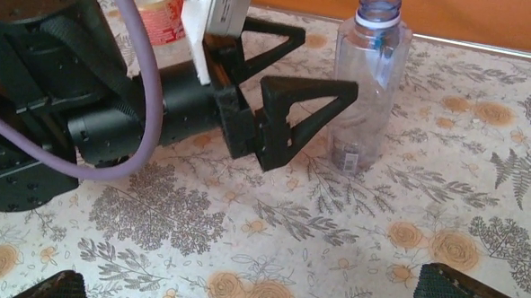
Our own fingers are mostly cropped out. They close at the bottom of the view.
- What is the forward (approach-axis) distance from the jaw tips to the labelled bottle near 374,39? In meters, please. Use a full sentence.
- In the pointing direction, the distance still to close between the jaws and the labelled bottle near 374,39 is 0.203 m.
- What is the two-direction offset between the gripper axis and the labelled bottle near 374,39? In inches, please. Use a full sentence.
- The alignment correction needed for the labelled bottle near 374,39 in the gripper's own frame is 3.7 in right and 1.5 in up.
